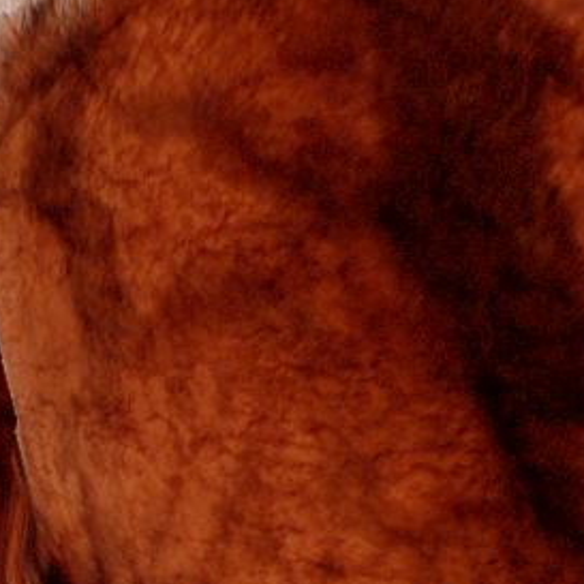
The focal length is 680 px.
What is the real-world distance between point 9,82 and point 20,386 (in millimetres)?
1586

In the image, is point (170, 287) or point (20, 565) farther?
point (20, 565)

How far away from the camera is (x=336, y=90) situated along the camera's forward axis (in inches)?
107

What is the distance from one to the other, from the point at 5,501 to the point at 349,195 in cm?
398

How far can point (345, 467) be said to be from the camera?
2.61m

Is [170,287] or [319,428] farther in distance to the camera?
[170,287]

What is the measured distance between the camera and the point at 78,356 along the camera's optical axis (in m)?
3.32

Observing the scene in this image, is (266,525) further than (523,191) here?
Yes

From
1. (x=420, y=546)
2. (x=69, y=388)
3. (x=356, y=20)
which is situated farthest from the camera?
(x=69, y=388)

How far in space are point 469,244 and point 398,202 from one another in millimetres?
274

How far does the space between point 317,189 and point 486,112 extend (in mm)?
595

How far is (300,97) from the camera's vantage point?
9.06 ft

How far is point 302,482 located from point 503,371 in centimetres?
88

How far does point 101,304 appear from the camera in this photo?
3204 millimetres

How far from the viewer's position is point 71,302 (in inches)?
131

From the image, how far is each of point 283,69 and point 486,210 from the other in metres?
0.94

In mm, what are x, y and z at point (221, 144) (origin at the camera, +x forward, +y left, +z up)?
(2835, 296, 555)

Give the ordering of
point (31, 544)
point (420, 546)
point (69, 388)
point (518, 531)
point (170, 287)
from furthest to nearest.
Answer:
point (31, 544) → point (69, 388) → point (170, 287) → point (420, 546) → point (518, 531)

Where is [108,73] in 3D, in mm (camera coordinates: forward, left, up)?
(3154, 827, 934)

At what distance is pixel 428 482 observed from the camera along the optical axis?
97.8 inches

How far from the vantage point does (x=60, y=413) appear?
137 inches

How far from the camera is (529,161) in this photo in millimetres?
2568

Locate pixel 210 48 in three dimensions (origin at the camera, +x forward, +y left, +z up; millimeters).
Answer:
(2966, 351, 945)
